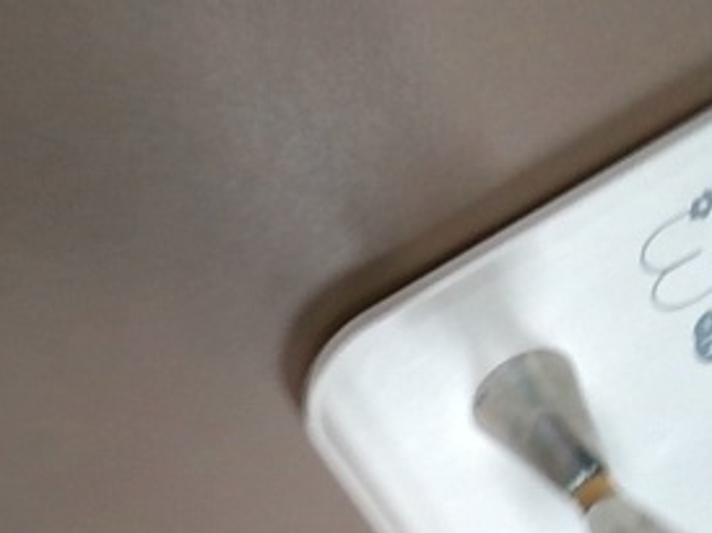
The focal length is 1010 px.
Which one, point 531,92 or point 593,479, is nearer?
point 531,92

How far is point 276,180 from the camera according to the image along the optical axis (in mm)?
277

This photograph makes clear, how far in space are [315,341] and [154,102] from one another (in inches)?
3.75

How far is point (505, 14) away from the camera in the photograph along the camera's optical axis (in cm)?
27.3

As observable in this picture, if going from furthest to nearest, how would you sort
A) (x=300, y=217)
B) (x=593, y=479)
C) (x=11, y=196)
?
(x=593, y=479), (x=300, y=217), (x=11, y=196)

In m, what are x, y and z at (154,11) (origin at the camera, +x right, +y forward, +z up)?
(-0.047, 0.241, 0.058)

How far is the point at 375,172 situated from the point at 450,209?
29mm

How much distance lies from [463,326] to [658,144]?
80 mm

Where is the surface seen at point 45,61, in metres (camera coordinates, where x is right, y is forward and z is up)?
(-0.072, 0.238, 0.047)

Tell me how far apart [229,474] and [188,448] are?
2.1 cm

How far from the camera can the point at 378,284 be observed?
0.309 meters

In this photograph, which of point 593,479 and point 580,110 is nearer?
point 580,110

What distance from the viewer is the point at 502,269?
31.9cm

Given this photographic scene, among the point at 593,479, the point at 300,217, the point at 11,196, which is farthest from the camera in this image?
the point at 593,479

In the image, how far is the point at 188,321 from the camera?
29.2 cm

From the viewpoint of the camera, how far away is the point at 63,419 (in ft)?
0.972

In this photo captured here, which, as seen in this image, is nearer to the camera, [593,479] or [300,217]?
[300,217]

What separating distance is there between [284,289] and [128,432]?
67mm

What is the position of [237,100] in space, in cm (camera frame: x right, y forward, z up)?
(-3.0, 26.0, 4.1)

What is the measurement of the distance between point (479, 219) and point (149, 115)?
10.7 centimetres

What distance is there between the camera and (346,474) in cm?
33.8

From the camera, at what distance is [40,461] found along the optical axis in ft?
0.991

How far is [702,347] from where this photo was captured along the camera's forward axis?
377 mm
